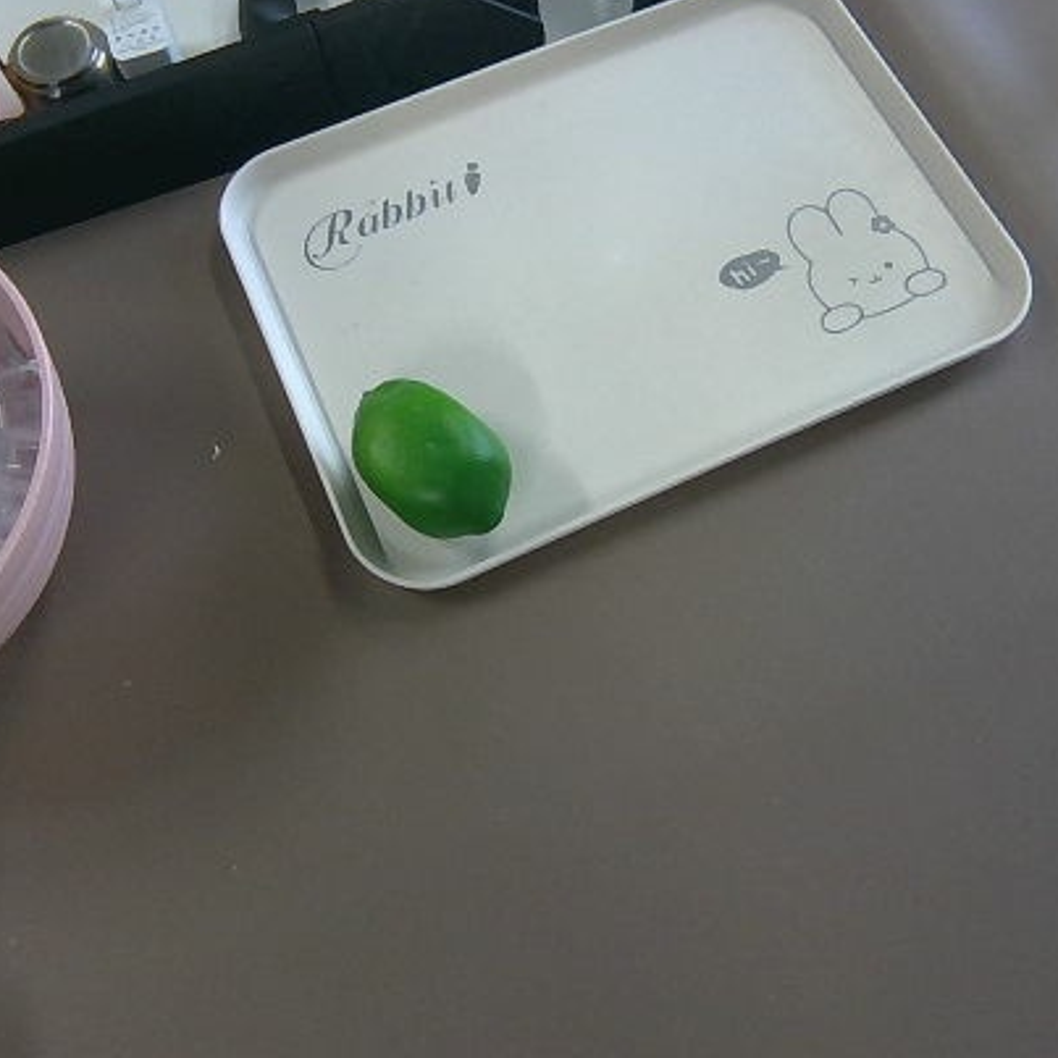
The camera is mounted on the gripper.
Input: Quick check: width of the cream tray?
Output: 0.311 m.
Input: How far is the cream tray from me, looking through this camera?
Output: 0.539 m.
